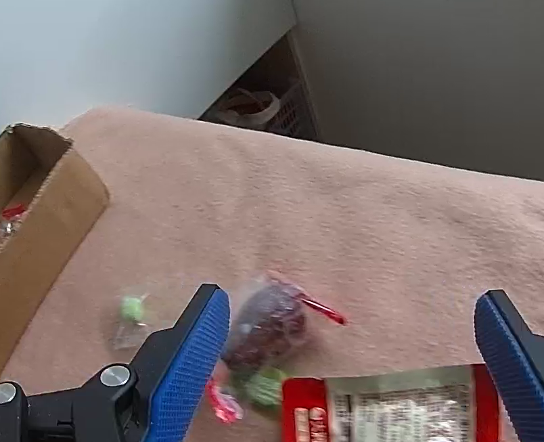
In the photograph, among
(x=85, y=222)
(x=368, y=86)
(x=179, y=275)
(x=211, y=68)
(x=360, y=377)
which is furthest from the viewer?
(x=368, y=86)

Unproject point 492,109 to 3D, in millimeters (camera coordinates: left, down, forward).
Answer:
(-366, -185, 608)

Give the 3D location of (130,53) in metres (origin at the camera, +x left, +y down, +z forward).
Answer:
(0.188, -0.205, 0.480)

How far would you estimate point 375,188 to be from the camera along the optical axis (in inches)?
10.00

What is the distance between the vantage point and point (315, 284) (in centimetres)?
23.0

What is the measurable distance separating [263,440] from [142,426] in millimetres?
138

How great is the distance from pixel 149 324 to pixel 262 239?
9.1 centimetres

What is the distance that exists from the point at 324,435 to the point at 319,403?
16 millimetres

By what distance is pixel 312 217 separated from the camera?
0.847 feet

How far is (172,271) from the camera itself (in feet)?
0.887

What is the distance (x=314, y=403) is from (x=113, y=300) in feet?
0.528

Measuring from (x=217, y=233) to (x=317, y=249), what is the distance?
0.235 ft

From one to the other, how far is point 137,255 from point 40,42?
285 millimetres

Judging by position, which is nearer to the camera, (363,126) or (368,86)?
(368,86)

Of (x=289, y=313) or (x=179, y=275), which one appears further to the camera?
(x=179, y=275)

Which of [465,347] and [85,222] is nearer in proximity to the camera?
[465,347]

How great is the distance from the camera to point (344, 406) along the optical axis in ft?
0.571

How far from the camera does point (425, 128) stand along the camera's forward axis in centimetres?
73.2

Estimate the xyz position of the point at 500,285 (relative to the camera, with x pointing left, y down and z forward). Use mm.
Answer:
(-116, 36, 190)

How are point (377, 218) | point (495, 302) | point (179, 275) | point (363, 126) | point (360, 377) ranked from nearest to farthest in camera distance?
point (495, 302), point (360, 377), point (377, 218), point (179, 275), point (363, 126)

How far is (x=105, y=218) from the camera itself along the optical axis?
1.071ft

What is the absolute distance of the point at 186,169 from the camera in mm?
328

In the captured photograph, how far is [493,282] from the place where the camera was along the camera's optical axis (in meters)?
0.192
